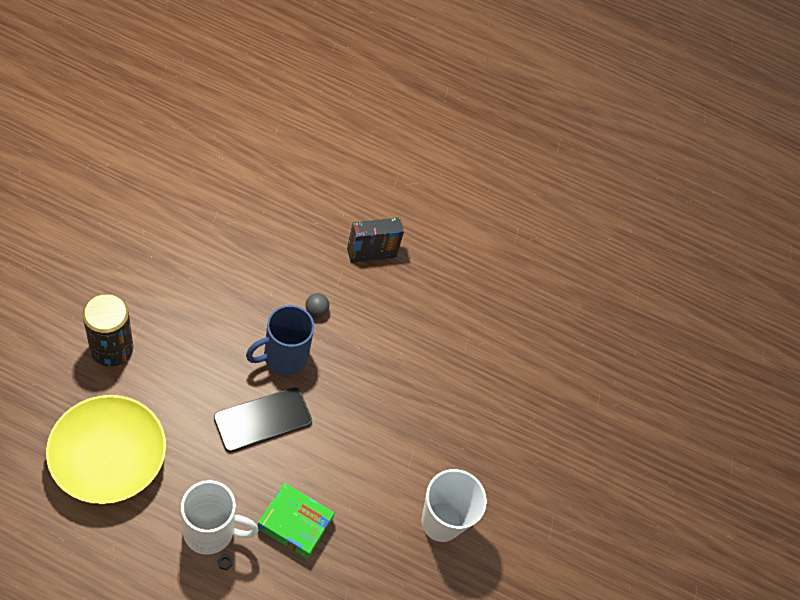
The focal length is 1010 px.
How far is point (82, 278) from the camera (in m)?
1.656
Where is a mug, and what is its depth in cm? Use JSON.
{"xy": [210, 514], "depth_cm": 149.3}
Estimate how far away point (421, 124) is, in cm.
193.7
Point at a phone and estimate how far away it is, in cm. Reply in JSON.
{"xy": [262, 419], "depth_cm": 157.6}
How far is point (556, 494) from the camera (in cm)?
160.3
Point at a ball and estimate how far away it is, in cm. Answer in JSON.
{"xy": [317, 304], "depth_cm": 166.0}
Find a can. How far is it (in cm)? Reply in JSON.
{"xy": [108, 329], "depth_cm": 148.6}
